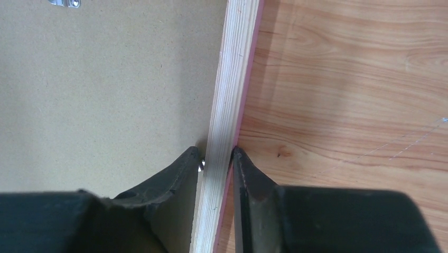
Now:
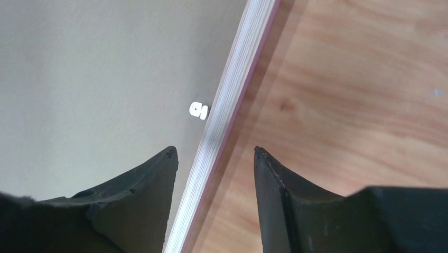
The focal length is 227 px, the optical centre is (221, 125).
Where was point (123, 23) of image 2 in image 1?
[96, 94]
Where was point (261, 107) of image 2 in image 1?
[256, 157]
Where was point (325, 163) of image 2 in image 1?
hidden
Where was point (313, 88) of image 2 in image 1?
[308, 132]
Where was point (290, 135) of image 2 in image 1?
[294, 181]
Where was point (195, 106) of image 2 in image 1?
hidden
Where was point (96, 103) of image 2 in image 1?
[86, 174]
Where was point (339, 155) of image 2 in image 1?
hidden
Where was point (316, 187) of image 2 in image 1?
on the gripper
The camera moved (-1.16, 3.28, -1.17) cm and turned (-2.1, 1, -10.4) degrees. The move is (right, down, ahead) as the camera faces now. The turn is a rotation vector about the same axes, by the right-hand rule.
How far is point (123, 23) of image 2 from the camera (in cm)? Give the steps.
Match in image 1: (96, 94)
Lens distortion: small
Corrected for the turn = (96, 94) rotated by (2.1, -1, 10.4) degrees = (98, 62)
Disparity in y = 62 - 23 = 39 px
Pixels from centre = 62 - 125 = -63 px
Depth = (focal length · move down - pixels from centre · move ahead) / disparity = (227 · 3.28 - (-63) · (-1.17)) / 39 = (744.56 - 73.71) / 39 = 670.85 / 39 = 17.2 cm
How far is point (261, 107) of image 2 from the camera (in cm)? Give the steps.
Match in image 1: (256, 157)
Lens distortion: small
Corrected for the turn = (256, 157) rotated by (2.1, -1, 10.4) degrees = (246, 154)
Disparity in y = 154 - 107 = 47 px
Pixels from centre = 154 - 125 = 29 px
Depth = (focal length · move down - pixels from centre · move ahead) / disparity = (227 · 3.28 - 29 · (-1.17)) / 47 = (744.56 - (-33.93)) / 47 = 778.49 / 47 = 16.6 cm
